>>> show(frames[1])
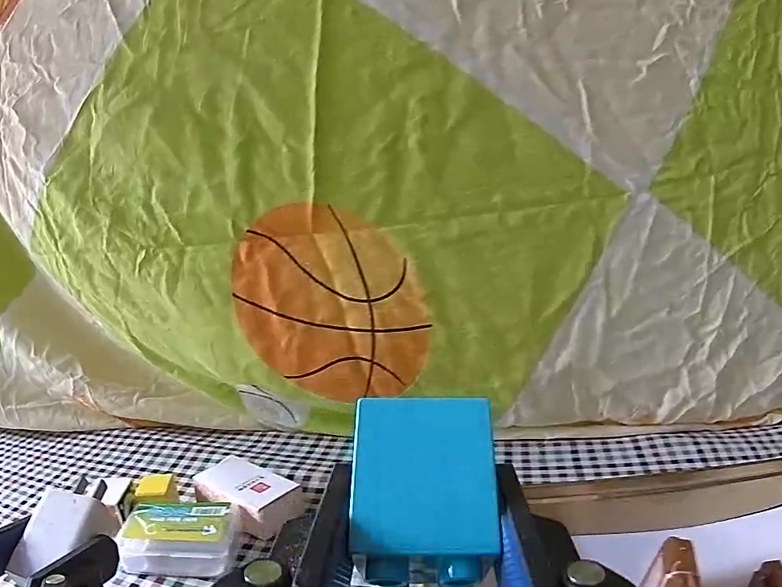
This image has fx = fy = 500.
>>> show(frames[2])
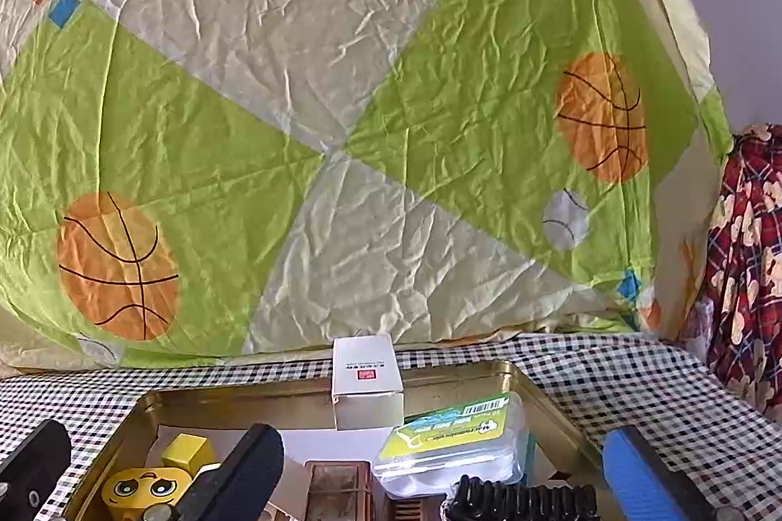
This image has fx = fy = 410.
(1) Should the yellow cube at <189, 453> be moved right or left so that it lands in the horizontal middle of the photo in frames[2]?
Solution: right
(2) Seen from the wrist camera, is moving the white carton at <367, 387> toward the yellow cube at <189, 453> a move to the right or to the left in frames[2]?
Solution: left
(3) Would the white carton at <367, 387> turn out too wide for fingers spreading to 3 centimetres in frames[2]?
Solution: yes
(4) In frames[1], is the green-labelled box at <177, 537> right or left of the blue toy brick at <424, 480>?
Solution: left
